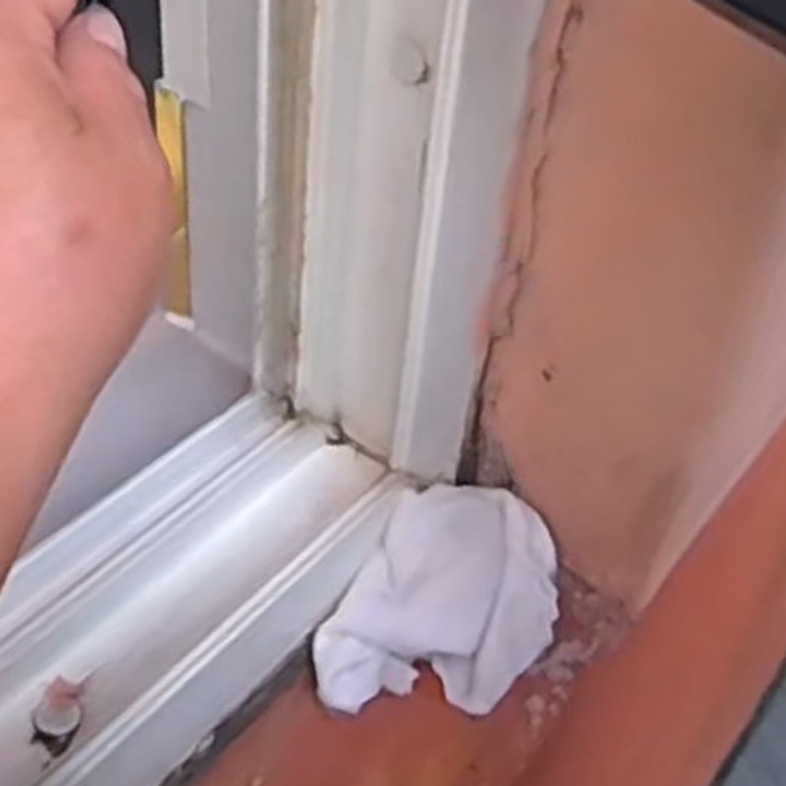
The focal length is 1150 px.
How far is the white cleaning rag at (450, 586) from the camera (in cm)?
47.6
